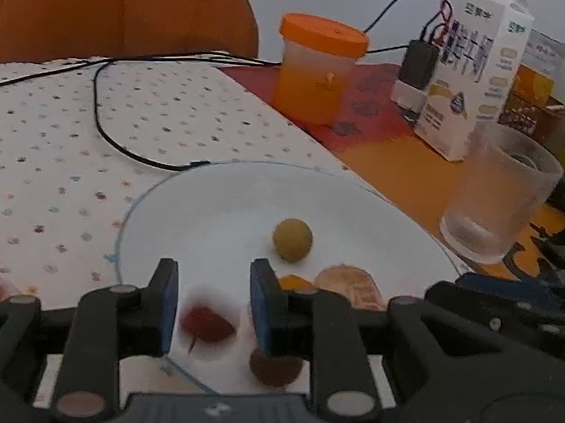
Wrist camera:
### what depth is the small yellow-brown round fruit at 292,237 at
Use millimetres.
~284 mm

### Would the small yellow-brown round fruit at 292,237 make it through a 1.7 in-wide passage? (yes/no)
yes

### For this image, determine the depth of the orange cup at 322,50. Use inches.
~18.1 in

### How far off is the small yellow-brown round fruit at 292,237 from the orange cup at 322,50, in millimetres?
~247 mm

